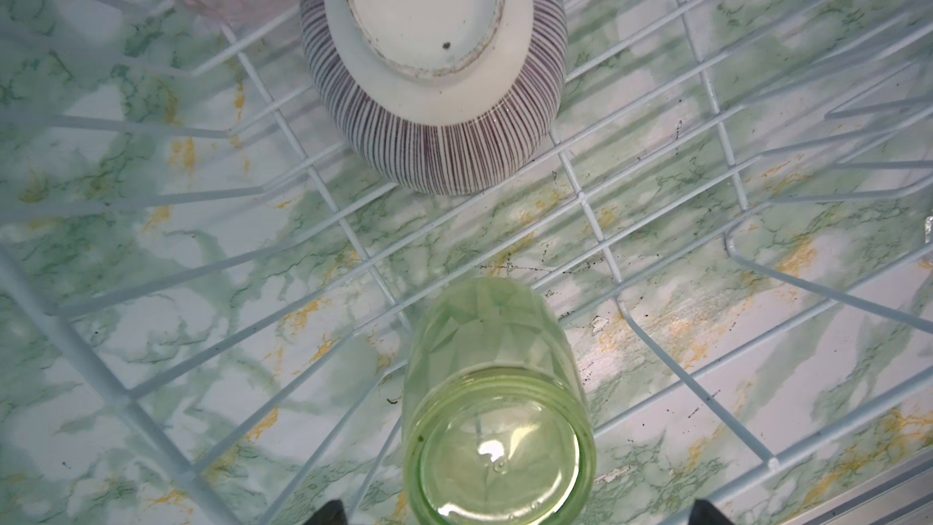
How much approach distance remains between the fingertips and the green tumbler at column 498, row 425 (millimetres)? 27
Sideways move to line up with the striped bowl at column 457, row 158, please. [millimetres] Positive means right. -21
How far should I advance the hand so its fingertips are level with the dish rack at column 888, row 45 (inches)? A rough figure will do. 7
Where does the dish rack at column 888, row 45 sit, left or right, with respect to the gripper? right
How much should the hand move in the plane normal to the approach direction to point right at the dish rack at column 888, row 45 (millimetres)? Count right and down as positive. 219, -118
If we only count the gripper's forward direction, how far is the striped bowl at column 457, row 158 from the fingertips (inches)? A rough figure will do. 4
